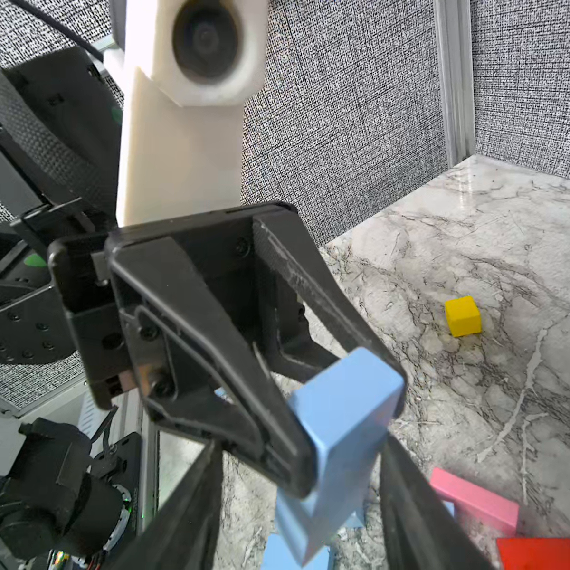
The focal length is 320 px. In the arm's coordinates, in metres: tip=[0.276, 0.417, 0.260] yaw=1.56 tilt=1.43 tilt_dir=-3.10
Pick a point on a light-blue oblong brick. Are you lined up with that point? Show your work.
Light-blue oblong brick: pixel (350, 414)
Going straight down, the gripper lands at: (303, 458)
Offset right in the image ~ 0.019 m
Offset up in the image ~ -0.001 m
Image right, in the arm's axes = (cos(yaw), sin(yaw)) = (cos(1.56), sin(1.56)) = (0.011, 1.000)
Image up, in the arm's axes = (-sin(yaw), cos(yaw)) = (-1.000, 0.011)
Move = offset right * image right + offset up * image up = 0.019 * (0.011, 1.000) + (-0.001) * (-1.000, 0.011) = (0.001, 0.019) m
Goal = tip + move = (0.276, 0.417) + (0.001, 0.019) = (0.277, 0.436) m
Length of the move = sqrt(0.001**2 + 0.019**2) = 0.019 m
Lined up (within 0.02 m)? 0.019 < 0.02, so yes
